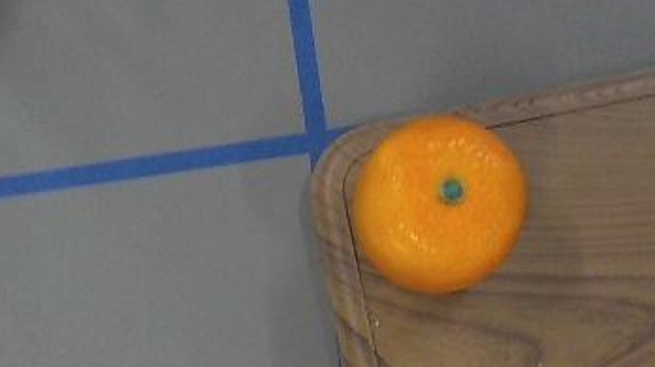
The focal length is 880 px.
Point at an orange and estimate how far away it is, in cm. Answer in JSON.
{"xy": [439, 194], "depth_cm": 34.5}
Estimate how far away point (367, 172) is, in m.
0.359
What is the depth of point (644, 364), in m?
0.388
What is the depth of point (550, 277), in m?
0.394
